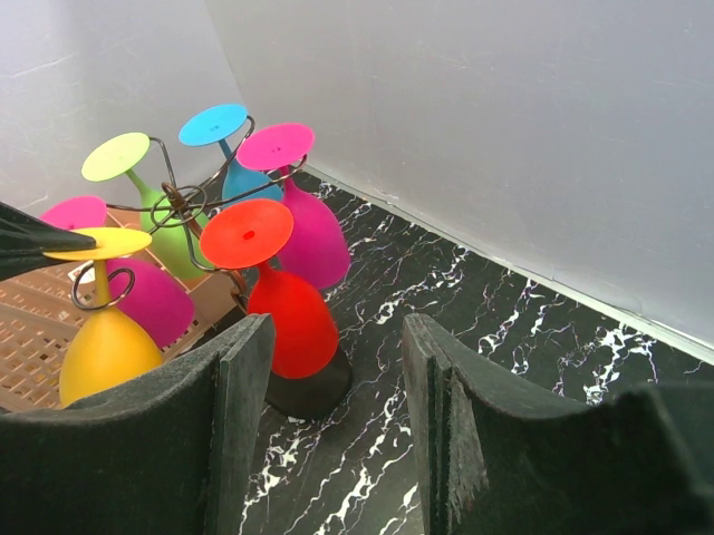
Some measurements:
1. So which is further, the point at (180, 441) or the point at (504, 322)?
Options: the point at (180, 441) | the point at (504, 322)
the point at (504, 322)
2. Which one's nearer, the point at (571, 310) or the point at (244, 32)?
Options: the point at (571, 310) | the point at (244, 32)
the point at (571, 310)
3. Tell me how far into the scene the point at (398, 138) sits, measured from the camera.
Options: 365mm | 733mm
733mm
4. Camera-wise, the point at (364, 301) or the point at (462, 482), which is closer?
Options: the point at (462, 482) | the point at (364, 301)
the point at (462, 482)
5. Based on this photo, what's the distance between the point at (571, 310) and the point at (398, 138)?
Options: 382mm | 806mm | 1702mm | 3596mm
382mm
